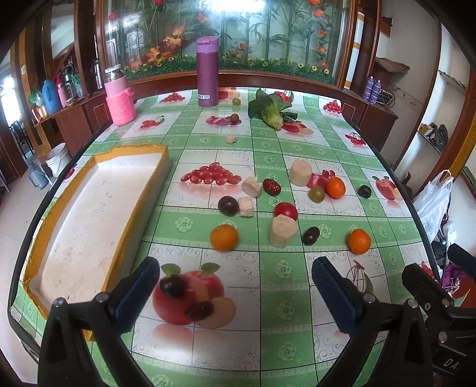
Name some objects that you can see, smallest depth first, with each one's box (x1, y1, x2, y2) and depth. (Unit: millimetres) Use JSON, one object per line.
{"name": "beige food chunk", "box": [195, 297, 236, 329], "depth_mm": 166}
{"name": "orange fruit", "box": [347, 229, 371, 255], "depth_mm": 194}
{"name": "beige food chunk", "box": [269, 214, 298, 249], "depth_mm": 198}
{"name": "orange fruit", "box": [210, 224, 238, 252], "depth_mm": 199}
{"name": "beige food chunk", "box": [238, 196, 254, 217], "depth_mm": 229}
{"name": "beige food chunk", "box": [242, 176, 262, 198], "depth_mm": 248}
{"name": "orange fruit", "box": [326, 177, 346, 199], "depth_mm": 259}
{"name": "beige food chunk", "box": [289, 160, 312, 187], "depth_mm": 268}
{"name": "beige food chunk", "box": [226, 135, 237, 144], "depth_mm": 345}
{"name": "purple thermos bottle", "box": [196, 36, 219, 107], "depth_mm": 386}
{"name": "green leafy vegetable", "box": [248, 88, 292, 130], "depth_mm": 395}
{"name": "purple thermos bottle", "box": [362, 76, 375, 100], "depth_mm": 873}

